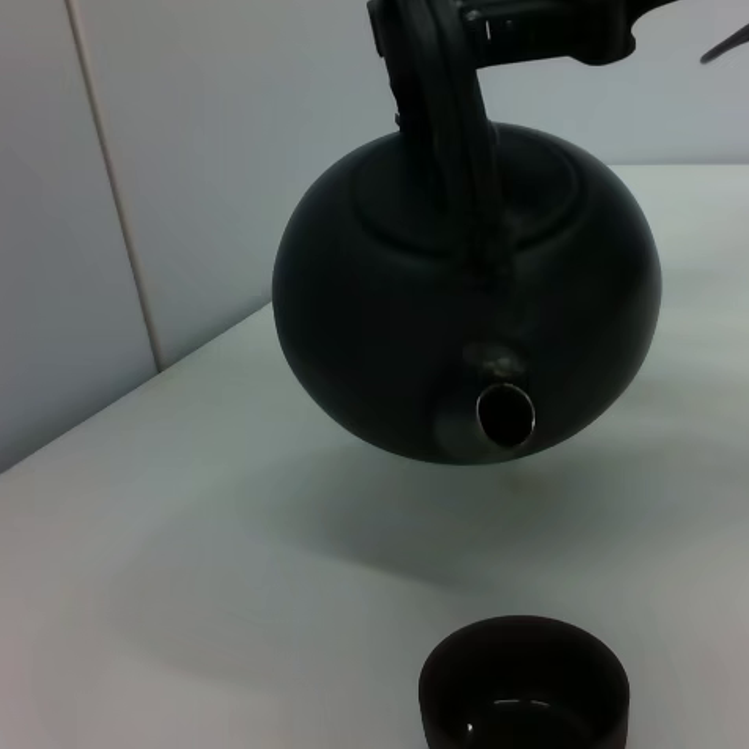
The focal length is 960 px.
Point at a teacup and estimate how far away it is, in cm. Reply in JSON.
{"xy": [527, 686], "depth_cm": 25.9}
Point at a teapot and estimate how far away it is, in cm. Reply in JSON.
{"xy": [472, 295], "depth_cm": 25.5}
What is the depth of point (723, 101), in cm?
70.1
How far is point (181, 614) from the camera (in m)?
0.329
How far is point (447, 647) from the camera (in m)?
0.256
